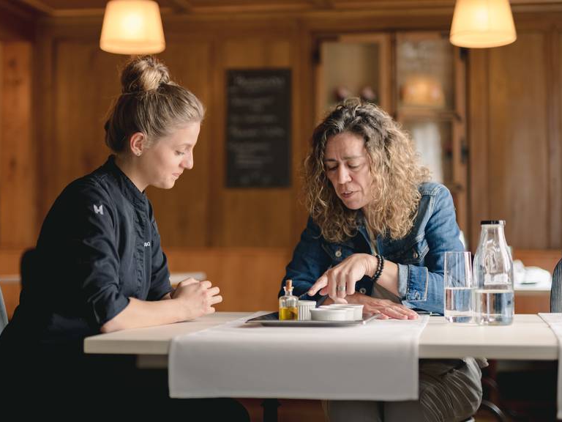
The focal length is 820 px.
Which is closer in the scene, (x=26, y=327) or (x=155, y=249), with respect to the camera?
(x=26, y=327)

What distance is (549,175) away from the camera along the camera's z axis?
18.7 ft

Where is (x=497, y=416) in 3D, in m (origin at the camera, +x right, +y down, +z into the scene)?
(1.06, 1.01, 4.08)

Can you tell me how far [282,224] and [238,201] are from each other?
1.17ft

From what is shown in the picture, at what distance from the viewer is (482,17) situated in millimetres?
3694

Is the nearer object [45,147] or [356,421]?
[356,421]

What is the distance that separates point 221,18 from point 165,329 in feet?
14.2

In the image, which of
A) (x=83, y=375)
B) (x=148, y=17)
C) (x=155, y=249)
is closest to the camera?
(x=83, y=375)

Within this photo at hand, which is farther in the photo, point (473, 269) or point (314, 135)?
point (314, 135)

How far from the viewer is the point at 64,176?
237 inches

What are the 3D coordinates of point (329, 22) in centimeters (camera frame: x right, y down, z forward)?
(34, -133, 581)

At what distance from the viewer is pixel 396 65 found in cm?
575

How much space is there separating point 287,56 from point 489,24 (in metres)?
2.35

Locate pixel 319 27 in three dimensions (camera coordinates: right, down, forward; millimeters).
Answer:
(271, -1297, 5821)

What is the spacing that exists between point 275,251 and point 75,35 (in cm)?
217

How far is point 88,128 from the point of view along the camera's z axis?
599 cm

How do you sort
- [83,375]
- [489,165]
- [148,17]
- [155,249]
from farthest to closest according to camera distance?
[489,165], [148,17], [155,249], [83,375]

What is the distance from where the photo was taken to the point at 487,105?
5.76 meters

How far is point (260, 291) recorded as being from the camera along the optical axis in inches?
227

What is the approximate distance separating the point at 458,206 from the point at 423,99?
2.57 ft

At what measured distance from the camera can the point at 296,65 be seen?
5839 mm

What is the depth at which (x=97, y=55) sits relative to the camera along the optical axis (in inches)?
236

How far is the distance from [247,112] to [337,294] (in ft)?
12.6
